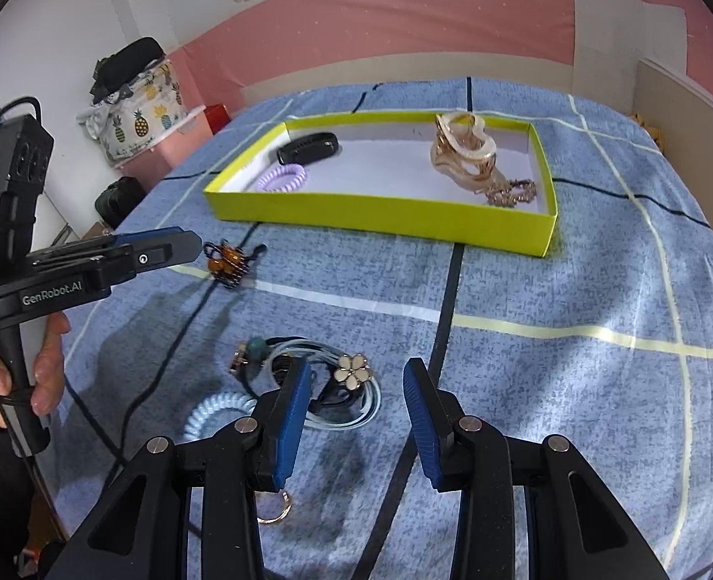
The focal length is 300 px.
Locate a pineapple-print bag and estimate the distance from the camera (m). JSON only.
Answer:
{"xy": [141, 109], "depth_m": 0.911}

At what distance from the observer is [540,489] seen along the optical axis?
56 millimetres

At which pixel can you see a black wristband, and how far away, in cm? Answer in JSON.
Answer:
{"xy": [308, 147], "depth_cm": 27.5}

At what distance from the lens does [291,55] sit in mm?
1170

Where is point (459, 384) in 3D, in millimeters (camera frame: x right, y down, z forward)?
(48, 44, 131)

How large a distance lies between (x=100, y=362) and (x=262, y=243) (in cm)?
17.8

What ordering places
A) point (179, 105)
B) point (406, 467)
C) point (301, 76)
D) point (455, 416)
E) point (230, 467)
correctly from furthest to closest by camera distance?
point (301, 76) > point (179, 105) > point (406, 467) > point (455, 416) > point (230, 467)

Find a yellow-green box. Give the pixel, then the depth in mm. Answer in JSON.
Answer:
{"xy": [382, 210], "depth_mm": 185}

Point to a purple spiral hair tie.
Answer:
[284,177]

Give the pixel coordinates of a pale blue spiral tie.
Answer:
(212, 412)

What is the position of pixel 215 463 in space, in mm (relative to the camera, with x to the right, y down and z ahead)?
(-35, 43, 60)

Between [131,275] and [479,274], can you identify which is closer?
[131,275]

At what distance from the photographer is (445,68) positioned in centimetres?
101.0

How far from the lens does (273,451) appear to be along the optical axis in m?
0.068

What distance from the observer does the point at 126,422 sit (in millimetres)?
142

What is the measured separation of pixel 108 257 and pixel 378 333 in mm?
146

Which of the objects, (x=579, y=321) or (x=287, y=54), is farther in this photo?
(x=287, y=54)

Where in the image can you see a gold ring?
(274, 507)

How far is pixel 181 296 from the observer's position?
207 millimetres

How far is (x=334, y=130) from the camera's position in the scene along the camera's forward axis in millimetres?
303

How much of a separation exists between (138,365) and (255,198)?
15.5 cm

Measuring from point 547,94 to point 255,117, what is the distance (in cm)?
50.6

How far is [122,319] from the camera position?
209 mm
